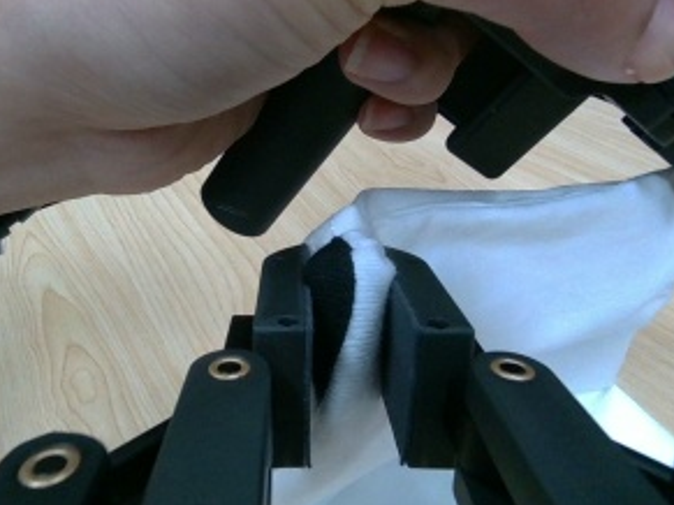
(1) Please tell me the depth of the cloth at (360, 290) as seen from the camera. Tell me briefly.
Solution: Close to 0.111 meters.
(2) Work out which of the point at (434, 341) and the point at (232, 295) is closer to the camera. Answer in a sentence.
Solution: The point at (434, 341) is closest.
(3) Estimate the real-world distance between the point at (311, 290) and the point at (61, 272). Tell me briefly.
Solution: approx 0.276 meters
